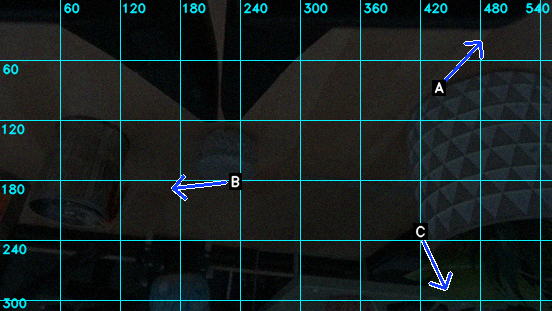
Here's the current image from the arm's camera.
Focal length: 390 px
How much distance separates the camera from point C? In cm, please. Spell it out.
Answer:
twenty-eight centimetres
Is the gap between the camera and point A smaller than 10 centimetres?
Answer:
nope
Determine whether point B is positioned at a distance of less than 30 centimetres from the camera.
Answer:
nope
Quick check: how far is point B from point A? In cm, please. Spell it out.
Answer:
thirty-eight centimetres
